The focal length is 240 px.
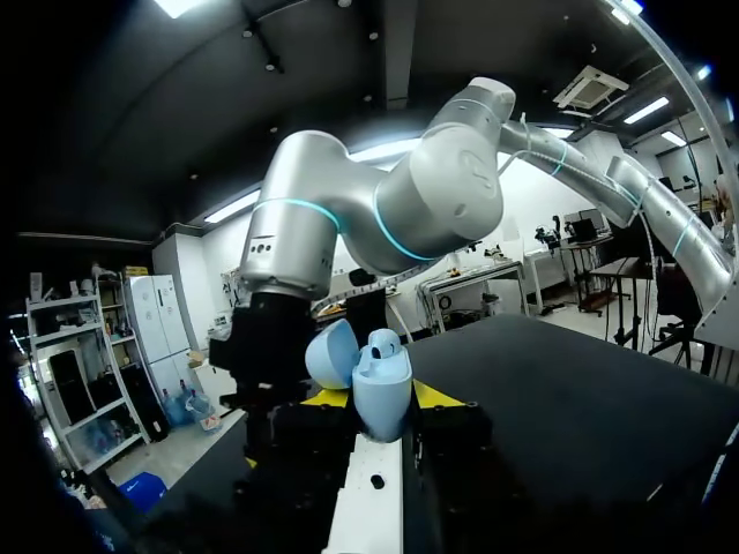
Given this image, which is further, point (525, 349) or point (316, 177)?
point (525, 349)

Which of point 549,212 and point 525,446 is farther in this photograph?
point 549,212

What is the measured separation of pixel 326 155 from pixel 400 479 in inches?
13.25

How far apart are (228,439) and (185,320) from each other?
347.4 centimetres

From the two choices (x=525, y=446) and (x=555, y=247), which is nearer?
(x=525, y=446)

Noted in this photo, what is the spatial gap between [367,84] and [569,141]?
3477 millimetres

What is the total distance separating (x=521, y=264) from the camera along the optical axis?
216.1 centimetres

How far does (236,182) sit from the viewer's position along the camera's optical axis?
8.868ft

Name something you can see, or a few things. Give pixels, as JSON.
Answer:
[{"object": "light blue earbud case", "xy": [381, 404]}]

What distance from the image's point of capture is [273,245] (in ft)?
0.628

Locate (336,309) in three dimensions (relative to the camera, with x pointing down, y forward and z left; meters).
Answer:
(0.216, 2.677, 0.556)

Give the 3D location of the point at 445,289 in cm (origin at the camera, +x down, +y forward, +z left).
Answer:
(-1.3, 215.1, -52.7)

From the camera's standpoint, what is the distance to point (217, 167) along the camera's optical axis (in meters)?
2.615

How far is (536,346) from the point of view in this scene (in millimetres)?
376

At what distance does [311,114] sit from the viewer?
2416mm

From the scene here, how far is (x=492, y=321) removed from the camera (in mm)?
609

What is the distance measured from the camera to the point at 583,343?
30.7 cm

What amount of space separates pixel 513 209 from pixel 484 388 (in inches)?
131.06
